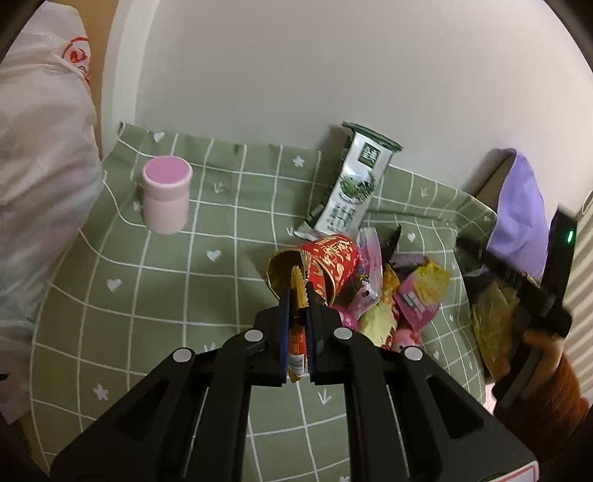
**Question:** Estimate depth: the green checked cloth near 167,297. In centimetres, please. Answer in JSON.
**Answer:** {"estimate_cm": 17.4}

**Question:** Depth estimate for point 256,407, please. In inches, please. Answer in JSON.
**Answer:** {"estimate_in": 5.8}

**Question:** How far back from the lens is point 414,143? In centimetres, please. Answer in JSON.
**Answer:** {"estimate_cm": 28.4}

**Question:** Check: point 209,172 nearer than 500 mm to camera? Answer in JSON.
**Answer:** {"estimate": true}

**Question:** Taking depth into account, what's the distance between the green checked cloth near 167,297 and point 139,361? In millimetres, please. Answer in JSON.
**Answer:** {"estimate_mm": 64}

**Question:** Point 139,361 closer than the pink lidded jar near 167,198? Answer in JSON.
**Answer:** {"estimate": true}

